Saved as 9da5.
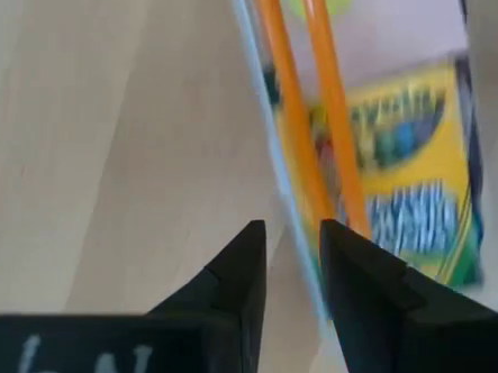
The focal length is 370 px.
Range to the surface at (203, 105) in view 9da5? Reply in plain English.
I'd estimate 6.7 in.
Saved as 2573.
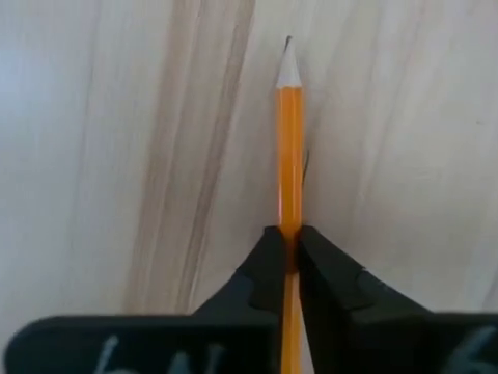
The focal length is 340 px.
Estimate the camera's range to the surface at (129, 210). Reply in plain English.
4.4 in or so.
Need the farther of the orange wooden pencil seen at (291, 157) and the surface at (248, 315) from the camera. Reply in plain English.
The orange wooden pencil seen at (291, 157) is deeper.
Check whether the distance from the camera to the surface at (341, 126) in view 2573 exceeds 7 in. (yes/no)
no
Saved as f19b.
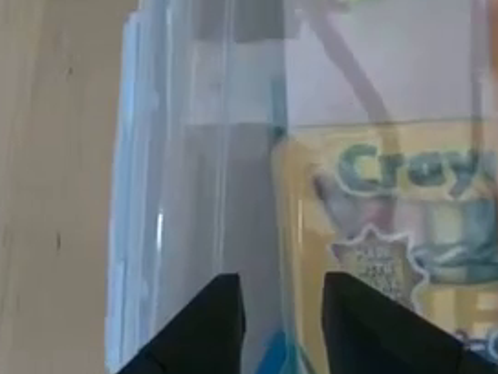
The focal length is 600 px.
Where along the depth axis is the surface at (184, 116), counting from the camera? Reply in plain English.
The surface at (184, 116) sits about 6.1 in away.
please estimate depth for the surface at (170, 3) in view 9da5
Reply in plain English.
6.1 in from the camera.
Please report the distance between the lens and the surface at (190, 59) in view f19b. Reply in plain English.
Looks like 6.1 in.
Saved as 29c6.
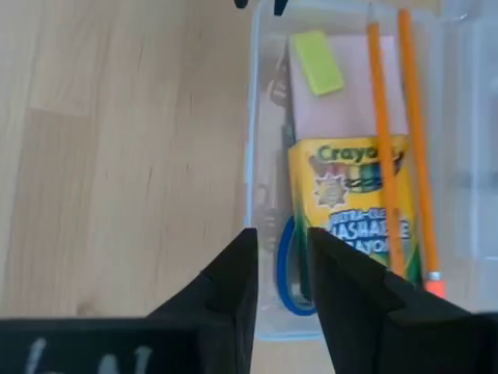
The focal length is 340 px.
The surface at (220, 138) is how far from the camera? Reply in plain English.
Roughly 9.1 in.
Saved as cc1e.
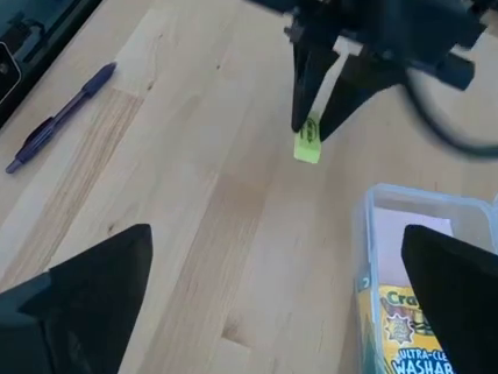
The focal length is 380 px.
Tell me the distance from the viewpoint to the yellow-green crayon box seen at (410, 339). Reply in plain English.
Maybe 10.9 in.
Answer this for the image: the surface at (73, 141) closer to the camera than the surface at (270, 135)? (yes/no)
yes
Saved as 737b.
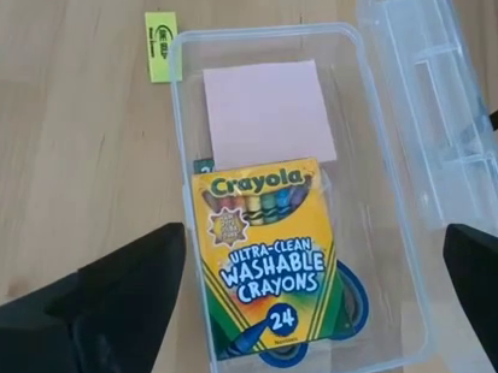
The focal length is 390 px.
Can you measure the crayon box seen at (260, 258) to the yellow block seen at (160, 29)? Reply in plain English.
6.9 in
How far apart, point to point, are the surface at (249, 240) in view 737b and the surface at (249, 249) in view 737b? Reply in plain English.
It's about 0.2 in.
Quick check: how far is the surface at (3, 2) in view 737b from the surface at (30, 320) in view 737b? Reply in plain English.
Around 10.9 in, point to point.
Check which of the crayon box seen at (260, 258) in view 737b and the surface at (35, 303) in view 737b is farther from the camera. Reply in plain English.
The crayon box seen at (260, 258) in view 737b is the more distant one.
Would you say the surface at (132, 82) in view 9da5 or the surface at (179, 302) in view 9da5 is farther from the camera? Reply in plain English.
It would be the surface at (132, 82) in view 9da5.
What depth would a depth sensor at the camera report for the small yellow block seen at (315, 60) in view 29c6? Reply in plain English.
The small yellow block seen at (315, 60) in view 29c6 sits about 9.1 in away.
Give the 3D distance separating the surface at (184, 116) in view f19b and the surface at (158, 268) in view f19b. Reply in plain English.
Somewhere around 1.6 in.
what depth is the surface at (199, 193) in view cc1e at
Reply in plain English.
About 13.0 in from the camera.
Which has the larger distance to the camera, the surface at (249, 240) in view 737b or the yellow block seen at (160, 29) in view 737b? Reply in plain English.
Farther: the yellow block seen at (160, 29) in view 737b
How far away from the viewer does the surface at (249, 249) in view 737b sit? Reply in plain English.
It's roughly 8.2 in from the lens.
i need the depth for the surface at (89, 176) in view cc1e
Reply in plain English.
Depth: 12.3 in.
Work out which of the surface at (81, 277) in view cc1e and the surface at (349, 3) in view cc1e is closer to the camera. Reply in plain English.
Pretty sure it's the surface at (81, 277) in view cc1e.
